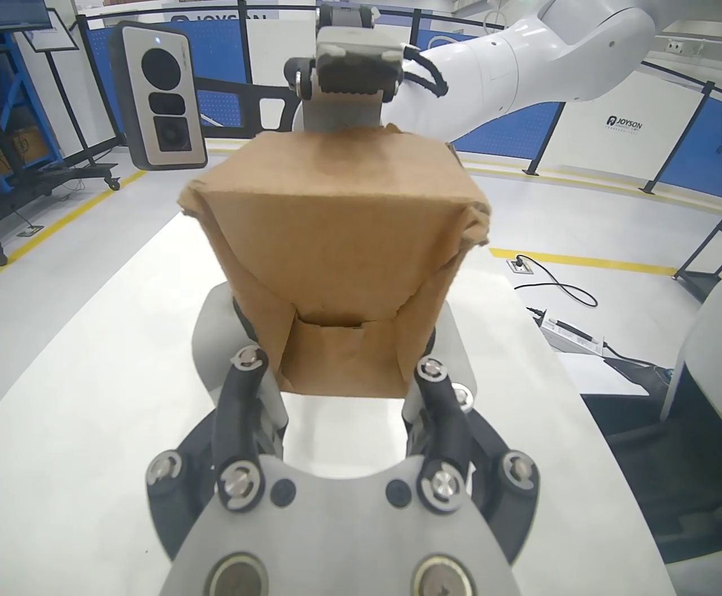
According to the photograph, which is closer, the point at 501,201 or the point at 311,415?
the point at 311,415

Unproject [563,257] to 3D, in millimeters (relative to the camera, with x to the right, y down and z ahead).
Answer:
(1352, -280, 1610)

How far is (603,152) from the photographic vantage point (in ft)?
8.179

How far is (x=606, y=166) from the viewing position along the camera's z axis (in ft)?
8.449

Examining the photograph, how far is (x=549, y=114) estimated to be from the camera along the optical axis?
7.679 feet

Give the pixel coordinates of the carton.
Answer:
[337, 226]

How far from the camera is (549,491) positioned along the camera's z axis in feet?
0.716

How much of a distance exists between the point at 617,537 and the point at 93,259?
1.960m

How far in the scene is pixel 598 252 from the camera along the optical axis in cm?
168.1

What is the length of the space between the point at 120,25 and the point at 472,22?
3052mm

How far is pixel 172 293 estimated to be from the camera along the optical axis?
0.348 meters

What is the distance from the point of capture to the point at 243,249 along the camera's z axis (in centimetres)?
7.2

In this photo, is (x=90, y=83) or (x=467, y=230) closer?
(x=467, y=230)

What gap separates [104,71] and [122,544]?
150.38 inches

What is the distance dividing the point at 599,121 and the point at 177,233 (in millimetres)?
3623

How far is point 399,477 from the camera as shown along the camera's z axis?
6.2cm

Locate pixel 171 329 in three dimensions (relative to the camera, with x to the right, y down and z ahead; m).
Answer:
(-0.200, 0.030, 0.306)

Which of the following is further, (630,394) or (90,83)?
(90,83)
